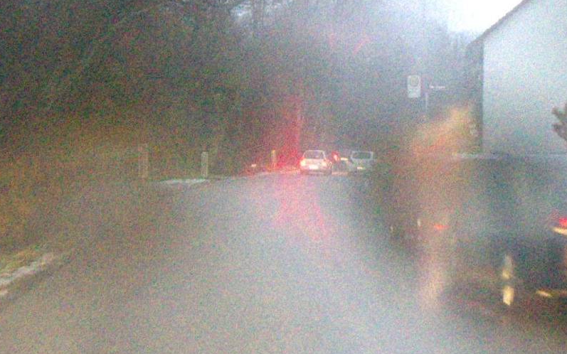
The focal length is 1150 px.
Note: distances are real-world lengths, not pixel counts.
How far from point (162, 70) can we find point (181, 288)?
1519 inches

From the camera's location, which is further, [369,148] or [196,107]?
[369,148]

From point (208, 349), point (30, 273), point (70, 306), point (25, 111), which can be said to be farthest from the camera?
point (25, 111)

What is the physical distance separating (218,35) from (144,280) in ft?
131

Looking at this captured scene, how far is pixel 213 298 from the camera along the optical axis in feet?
36.5

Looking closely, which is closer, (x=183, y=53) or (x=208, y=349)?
(x=208, y=349)

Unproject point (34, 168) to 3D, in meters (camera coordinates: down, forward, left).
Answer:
(-0.21, 27.40, 5.99)

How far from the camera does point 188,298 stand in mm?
10748

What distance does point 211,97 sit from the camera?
57187 millimetres

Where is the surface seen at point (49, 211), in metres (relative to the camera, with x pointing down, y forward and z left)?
(0.81, 28.31, 5.80)

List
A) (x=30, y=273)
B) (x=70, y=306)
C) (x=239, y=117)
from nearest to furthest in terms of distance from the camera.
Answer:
(x=70, y=306), (x=30, y=273), (x=239, y=117)

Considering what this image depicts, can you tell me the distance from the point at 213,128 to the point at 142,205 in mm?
30568

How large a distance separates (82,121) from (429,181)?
17.3 metres

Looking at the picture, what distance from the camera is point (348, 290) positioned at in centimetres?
1191

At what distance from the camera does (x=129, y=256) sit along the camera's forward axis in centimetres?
1477

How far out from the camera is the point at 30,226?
24.3 m

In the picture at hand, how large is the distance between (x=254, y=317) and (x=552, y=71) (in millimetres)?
33063

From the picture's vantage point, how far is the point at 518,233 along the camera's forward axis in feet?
33.5

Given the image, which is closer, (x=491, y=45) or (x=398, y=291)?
(x=398, y=291)

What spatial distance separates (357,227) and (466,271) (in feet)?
23.1

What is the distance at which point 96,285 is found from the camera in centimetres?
1180

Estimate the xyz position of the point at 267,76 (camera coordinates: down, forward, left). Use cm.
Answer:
(-611, 7328, 105)

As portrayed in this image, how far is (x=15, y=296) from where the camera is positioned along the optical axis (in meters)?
11.2
